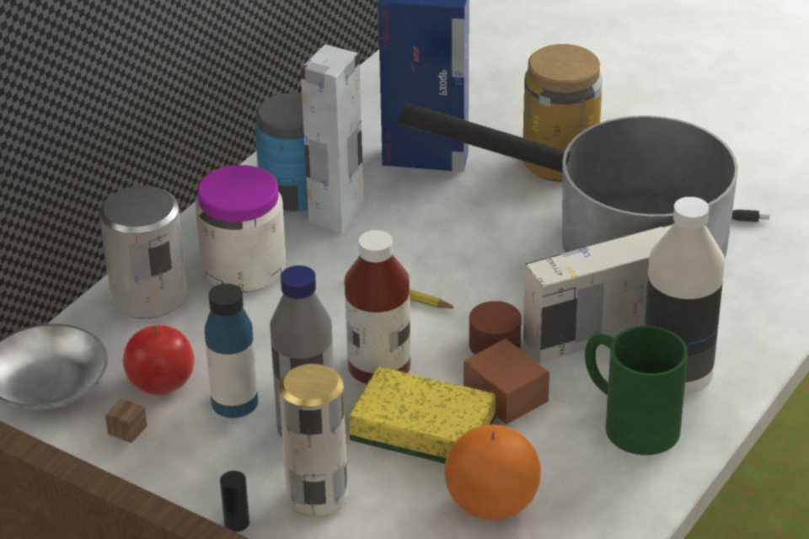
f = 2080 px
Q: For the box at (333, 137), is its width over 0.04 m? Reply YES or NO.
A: YES.
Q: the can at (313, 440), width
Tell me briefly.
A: That'd be about 0.05 m.
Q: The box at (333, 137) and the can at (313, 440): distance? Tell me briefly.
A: About 0.41 m apart.
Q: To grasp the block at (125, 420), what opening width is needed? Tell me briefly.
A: Around 0.04 m across.
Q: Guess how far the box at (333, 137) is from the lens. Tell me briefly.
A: Depth: 2.03 m.
